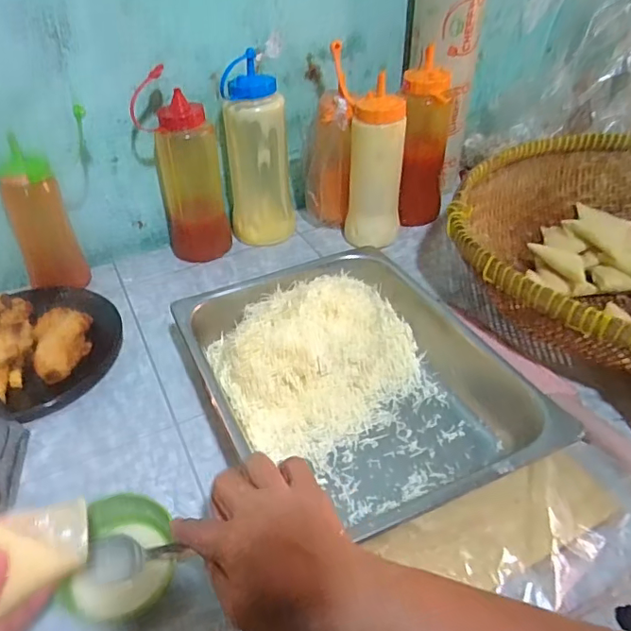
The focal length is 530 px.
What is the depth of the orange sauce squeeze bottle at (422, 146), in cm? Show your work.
Edge pixels: (429, 44), (423, 225)
True size ≈ 24.9 cm
Size in the image = sqrt((429 - 423)^2 + (225 - 44)^2) = 181 px
Distance from the camera = focal length * true size / size in the image = 530 * 24.9 / 181 = 72.9 cm
